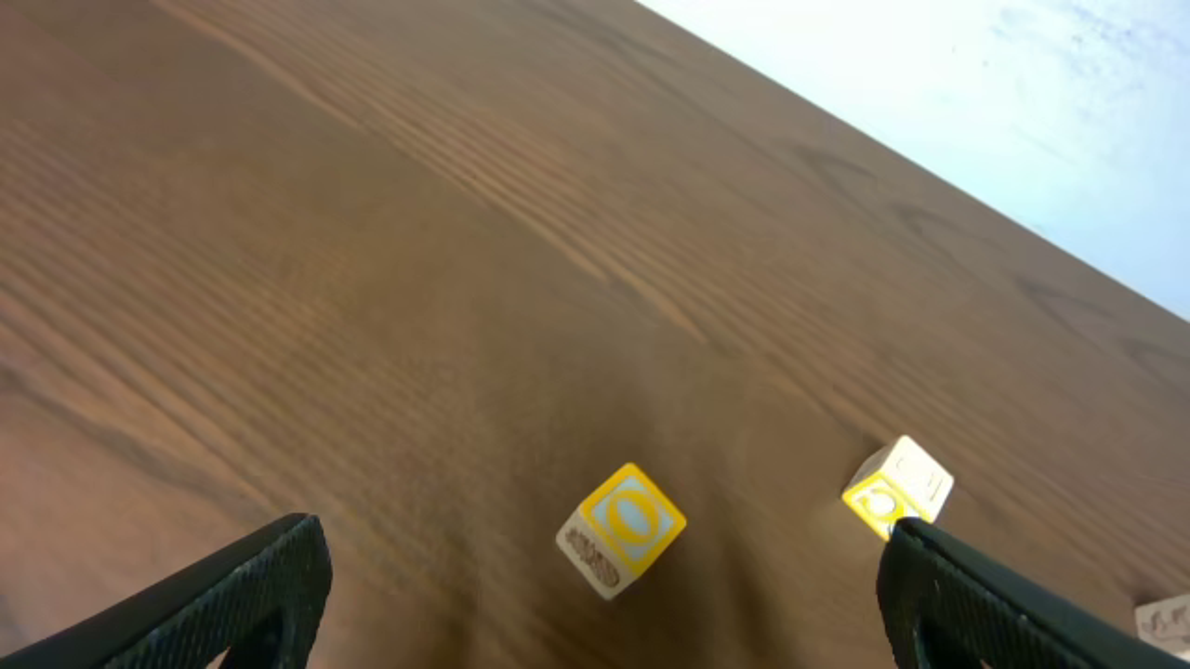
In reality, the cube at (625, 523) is 3.9 cm wide.
